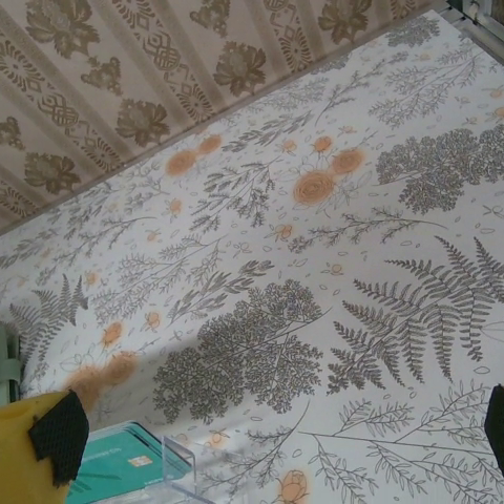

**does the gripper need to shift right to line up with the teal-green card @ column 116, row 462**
No.

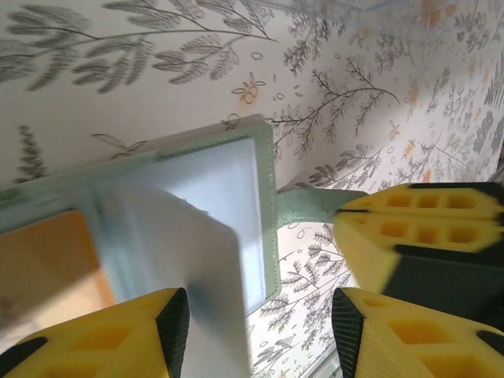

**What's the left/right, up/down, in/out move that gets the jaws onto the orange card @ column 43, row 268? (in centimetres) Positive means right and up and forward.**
(-6.7, +0.9, +0.4)

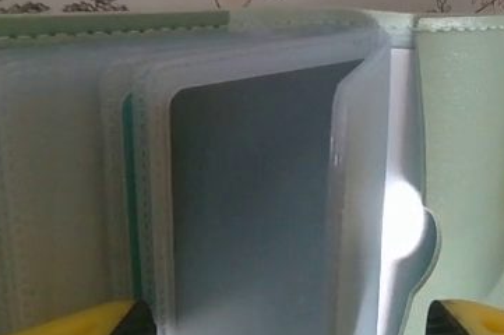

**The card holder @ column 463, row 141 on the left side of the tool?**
No.

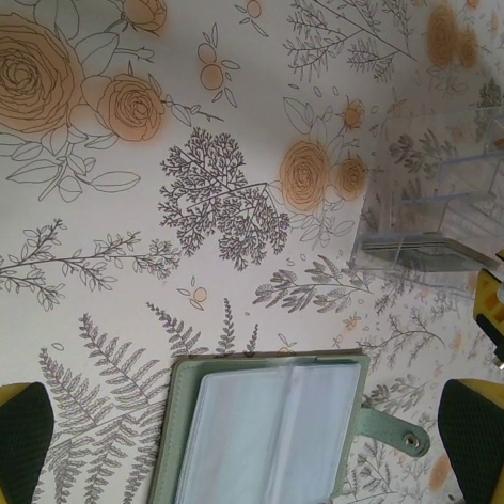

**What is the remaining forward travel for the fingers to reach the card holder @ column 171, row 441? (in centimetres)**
7.0

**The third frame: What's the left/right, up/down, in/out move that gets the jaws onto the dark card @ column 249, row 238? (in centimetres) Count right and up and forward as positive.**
(-0.8, +0.4, +1.9)

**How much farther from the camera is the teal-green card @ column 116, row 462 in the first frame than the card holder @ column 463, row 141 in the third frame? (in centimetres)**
8.1

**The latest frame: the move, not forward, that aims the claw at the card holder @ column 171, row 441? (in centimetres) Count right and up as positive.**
(-3.4, -10.0)

